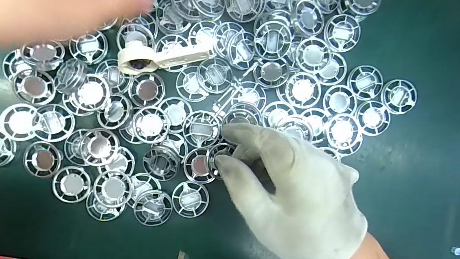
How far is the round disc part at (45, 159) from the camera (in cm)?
27.8
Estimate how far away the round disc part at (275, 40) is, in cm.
27.7
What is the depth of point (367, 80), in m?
0.291
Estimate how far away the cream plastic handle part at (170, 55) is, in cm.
26.9
